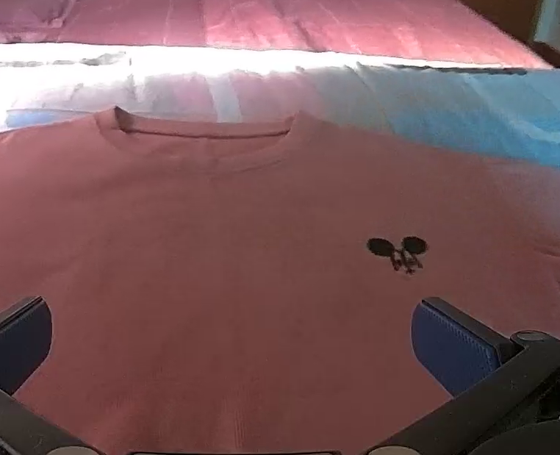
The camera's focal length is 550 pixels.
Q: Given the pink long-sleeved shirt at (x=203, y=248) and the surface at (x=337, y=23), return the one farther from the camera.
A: surface at (x=337, y=23)
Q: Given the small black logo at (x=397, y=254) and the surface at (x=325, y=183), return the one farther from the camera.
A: surface at (x=325, y=183)
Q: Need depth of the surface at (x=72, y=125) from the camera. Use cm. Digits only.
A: 46.0
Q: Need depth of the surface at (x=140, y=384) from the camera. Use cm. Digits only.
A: 27.2
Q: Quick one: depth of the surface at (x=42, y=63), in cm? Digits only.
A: 56.4
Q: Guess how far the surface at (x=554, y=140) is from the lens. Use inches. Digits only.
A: 21.9
